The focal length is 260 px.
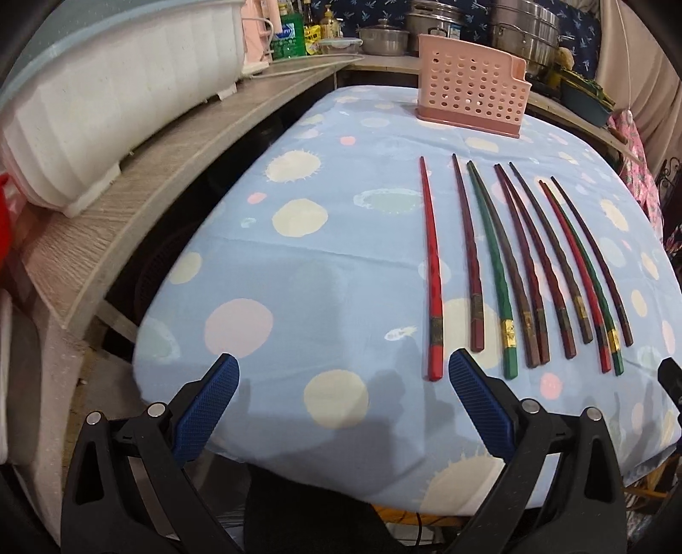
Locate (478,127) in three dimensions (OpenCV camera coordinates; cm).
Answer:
(21.8, -23.9, 33.0)

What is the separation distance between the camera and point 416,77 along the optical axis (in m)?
0.535

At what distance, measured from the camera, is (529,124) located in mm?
379

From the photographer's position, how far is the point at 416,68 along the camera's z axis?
517 millimetres

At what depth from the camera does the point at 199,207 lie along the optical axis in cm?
54.1

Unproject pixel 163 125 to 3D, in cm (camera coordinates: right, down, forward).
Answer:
(-22.3, -18.8, 23.0)

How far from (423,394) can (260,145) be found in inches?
21.90

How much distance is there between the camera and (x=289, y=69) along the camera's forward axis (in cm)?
41.7

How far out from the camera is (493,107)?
0.296 m

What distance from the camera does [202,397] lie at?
0.245 feet

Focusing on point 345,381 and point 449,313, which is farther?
point 449,313

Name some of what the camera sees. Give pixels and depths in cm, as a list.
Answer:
- chopsticks (513,268): 17.3 cm

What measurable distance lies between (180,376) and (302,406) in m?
0.086

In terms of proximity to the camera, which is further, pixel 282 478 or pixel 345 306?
pixel 345 306

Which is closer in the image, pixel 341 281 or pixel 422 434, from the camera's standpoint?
pixel 422 434

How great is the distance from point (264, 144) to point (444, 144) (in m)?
0.386

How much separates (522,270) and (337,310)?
0.492ft

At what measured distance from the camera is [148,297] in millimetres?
432
